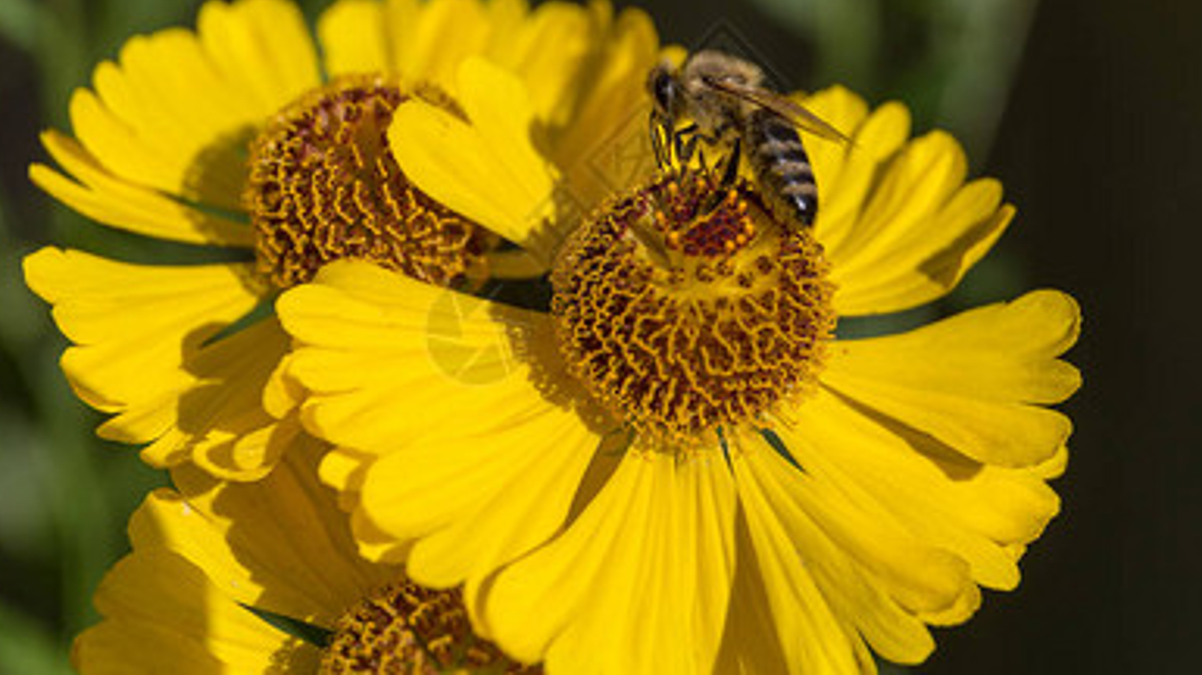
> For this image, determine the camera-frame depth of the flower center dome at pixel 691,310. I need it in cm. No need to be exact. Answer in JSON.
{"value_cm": 15}
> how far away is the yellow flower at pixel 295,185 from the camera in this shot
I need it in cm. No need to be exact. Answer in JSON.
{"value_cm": 15}
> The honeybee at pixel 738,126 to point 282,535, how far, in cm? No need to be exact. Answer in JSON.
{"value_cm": 4}
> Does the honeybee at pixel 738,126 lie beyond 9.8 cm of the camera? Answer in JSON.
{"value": true}
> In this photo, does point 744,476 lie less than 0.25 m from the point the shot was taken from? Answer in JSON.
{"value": true}
